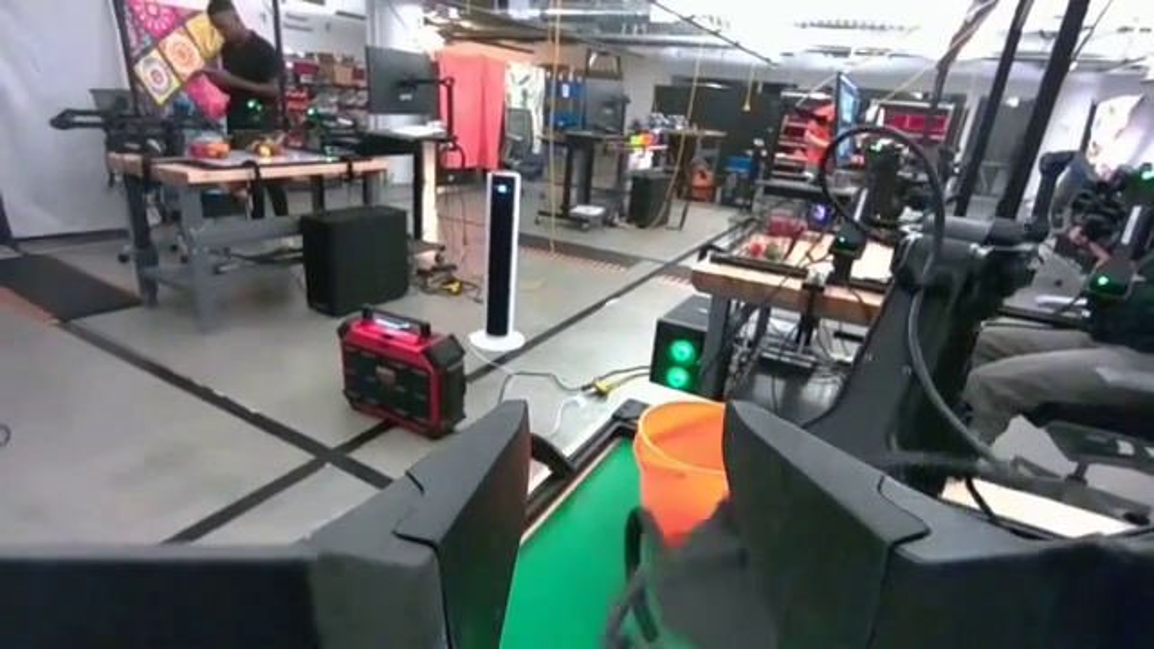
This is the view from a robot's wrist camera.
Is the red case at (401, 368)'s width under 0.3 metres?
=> no
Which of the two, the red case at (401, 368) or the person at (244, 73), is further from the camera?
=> person
